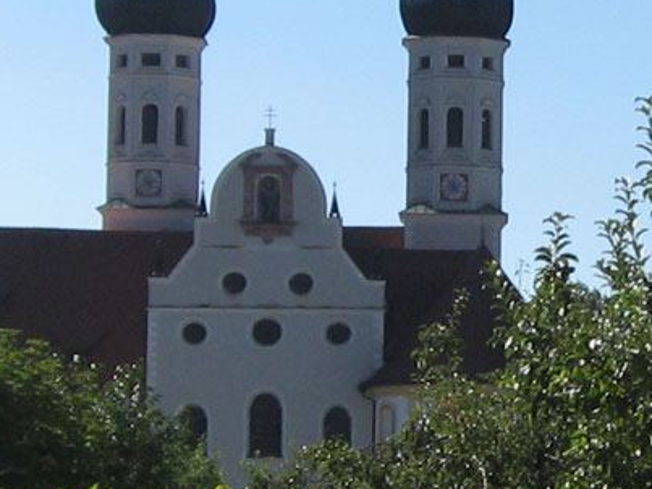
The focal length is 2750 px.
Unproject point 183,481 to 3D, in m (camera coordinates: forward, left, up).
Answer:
(38.62, 1.96, -3.30)

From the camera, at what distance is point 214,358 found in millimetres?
71435

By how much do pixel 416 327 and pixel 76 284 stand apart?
969cm

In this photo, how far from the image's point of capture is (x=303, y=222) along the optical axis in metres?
72.2

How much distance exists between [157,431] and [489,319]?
1231 inches

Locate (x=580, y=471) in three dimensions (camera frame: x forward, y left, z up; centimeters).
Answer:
(1092, -101, -91)

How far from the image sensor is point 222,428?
70892 mm

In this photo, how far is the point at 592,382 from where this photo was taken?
424 inches

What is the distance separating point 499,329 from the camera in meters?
11.3

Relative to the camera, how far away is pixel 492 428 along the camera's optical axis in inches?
662

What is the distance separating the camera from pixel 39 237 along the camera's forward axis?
76.3m

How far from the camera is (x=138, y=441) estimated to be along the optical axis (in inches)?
1121

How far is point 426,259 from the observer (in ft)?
245

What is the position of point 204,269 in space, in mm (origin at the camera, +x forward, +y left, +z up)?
(72241, 3115, -656)
